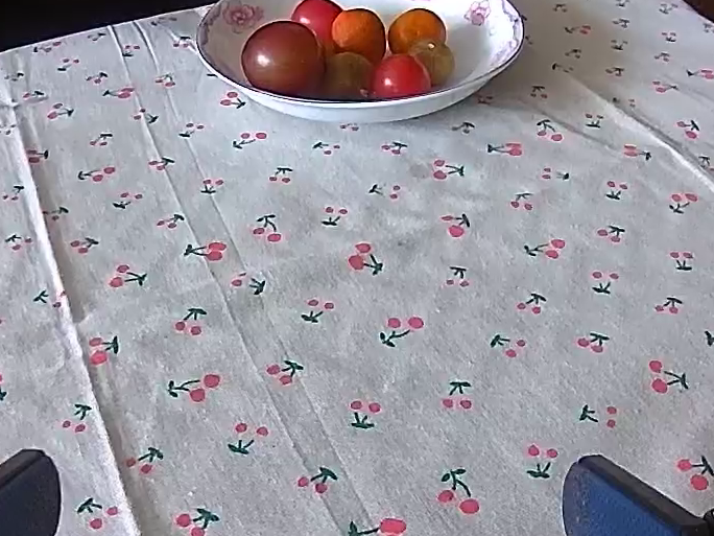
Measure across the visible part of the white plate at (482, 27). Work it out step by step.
Actual size ≈ 18.1 cm
Opposite edges: (197, 42), (522, 42)
Size in pixels = 522 − 197 = 325 px
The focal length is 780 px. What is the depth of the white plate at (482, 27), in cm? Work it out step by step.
Depth = focal length × actual size ÷ size in pixels = 780 × 18.1 ÷ 325 = 43.4 cm
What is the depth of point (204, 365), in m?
0.285
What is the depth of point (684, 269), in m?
0.310
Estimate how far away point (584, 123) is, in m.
0.395
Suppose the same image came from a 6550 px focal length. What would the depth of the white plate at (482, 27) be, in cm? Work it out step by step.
Depth = focal length × actual size ÷ size in pixels = 6550 × 18.1 ÷ 325 = 364.8 cm
